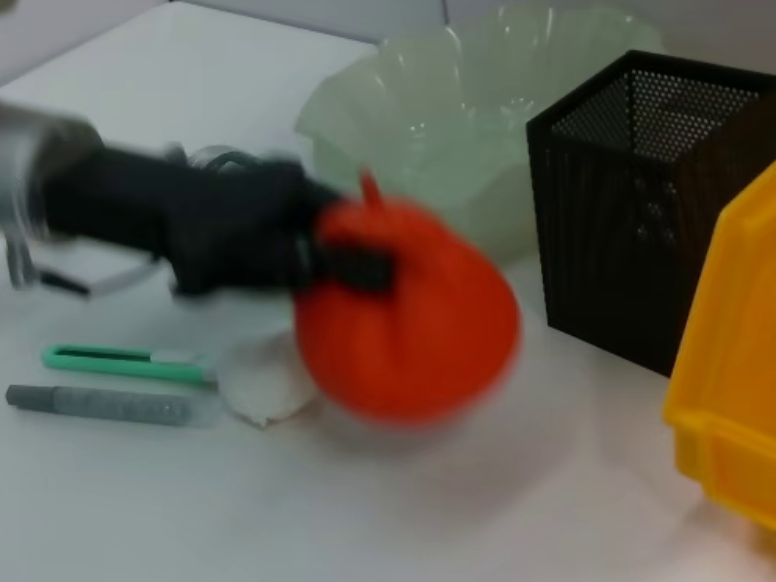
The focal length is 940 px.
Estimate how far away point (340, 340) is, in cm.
37.2
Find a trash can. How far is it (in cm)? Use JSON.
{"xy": [731, 366], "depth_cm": 31.5}
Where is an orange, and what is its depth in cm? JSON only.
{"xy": [407, 326], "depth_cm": 35.7}
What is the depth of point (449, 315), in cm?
35.2
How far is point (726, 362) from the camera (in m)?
0.315
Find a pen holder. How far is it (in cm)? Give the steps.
Location: (635, 210)
Opposite edges: (567, 332), (687, 60)
Span in pixels = √((687 − 567)² + (332 − 60)²) = 297 px
Physical span ≈ 12.8 cm
Depth = focal length × physical span / span in pixels = 940 × 12.8 / 297 = 40.5 cm
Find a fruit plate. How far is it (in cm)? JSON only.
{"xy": [434, 100], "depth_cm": 62.7}
